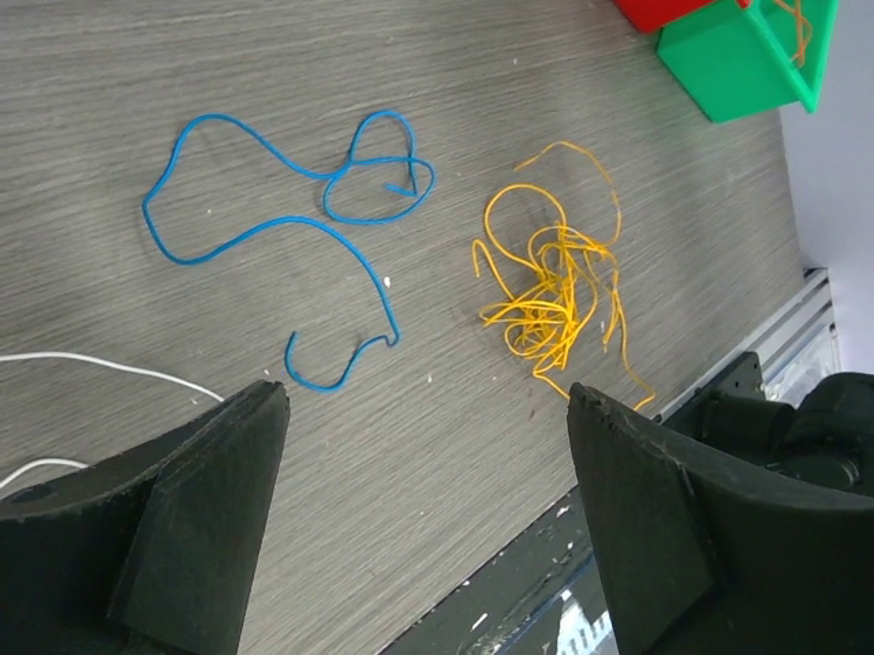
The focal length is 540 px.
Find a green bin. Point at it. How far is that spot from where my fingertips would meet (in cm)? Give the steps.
Where the fingertips would meet: pixel (426, 396), depth ≈ 14.9 cm
Green bin: pixel (729, 51), depth ≈ 40.1 cm
Ahead = object depth - fingertip depth = 40.1 - 14.9 = 25.2 cm
Right of the fingertips ≈ 22.4 cm
Down from the fingertips ≈ -23.0 cm
Straight-line distance = √(ahead² + right² + down²) = √(25.2² + 22.4² + (-23.0)²) = 40.8 cm
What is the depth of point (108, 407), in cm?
21.9
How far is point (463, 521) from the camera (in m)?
0.329
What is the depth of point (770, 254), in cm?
55.9
